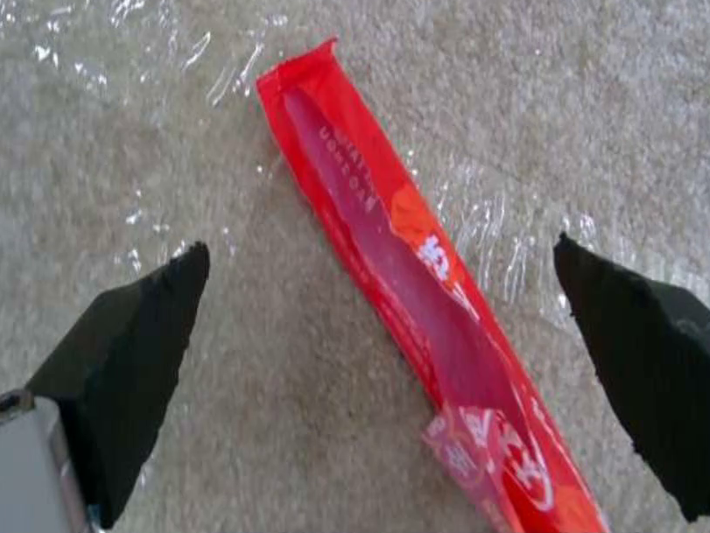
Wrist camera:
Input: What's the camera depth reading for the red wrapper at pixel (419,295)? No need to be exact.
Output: approx. 0.16 m
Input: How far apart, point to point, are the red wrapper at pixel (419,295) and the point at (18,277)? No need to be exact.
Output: approx. 0.15 m
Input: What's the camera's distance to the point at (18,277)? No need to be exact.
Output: approx. 0.15 m
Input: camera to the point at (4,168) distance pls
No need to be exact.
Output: approx. 0.16 m
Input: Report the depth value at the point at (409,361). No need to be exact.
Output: approx. 0.17 m
